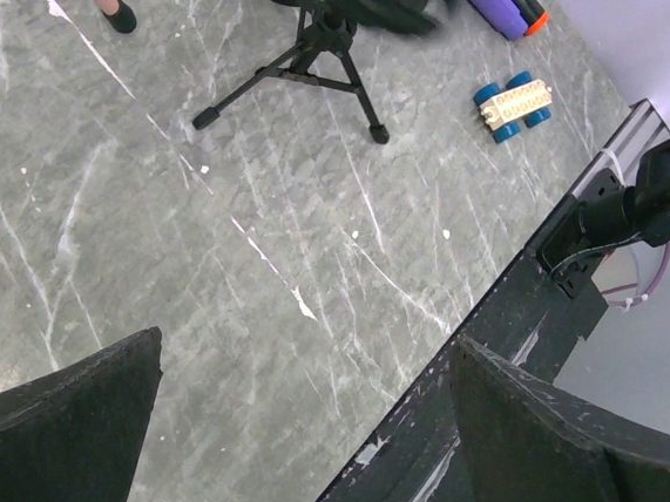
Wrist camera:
(1) Compute the lateral displacement of the tripod stand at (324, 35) from the center of the fingertips.
Solution: 3 millimetres to the right
(2) How far forward, along the gripper's axis, is the tripod stand from the tips of the jaws?
Solution: around 309 millimetres
